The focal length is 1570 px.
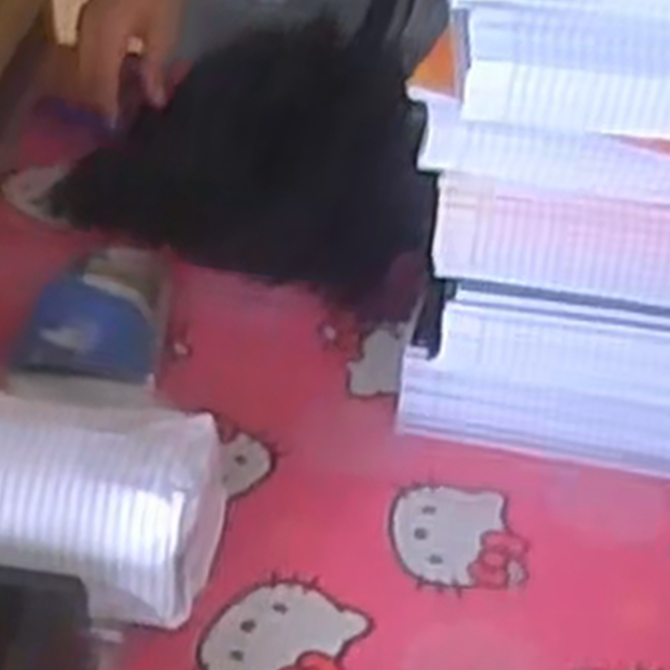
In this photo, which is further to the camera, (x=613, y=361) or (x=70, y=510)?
(x=613, y=361)

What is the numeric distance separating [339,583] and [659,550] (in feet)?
0.599

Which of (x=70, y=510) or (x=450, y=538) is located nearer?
(x=70, y=510)

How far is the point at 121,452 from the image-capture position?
0.755 metres

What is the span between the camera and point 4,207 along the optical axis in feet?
3.645

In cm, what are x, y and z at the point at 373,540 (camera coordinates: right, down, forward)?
(2.1, 11.3, 85.8)

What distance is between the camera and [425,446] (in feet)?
3.029

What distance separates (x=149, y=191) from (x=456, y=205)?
0.310 meters

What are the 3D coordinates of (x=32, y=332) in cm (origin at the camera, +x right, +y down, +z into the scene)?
(-17.4, -0.1, 91.4)

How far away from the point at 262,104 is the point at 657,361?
348 mm

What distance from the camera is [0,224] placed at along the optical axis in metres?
1.091

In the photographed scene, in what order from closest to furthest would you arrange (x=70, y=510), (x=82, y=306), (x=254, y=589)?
(x=70, y=510)
(x=254, y=589)
(x=82, y=306)

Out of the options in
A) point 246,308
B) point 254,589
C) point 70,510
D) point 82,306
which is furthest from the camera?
point 246,308

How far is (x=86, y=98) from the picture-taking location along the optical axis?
115.5 centimetres

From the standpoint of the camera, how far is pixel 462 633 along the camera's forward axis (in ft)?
2.637

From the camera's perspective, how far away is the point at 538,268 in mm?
850

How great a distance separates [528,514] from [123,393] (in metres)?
0.242

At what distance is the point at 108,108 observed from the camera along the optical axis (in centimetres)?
115.0

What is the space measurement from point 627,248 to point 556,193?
52 mm

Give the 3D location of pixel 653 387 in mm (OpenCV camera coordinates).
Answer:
(179, 30, 877)

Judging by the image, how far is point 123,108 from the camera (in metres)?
1.150

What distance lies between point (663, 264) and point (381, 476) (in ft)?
0.660

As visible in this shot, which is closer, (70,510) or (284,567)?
(70,510)
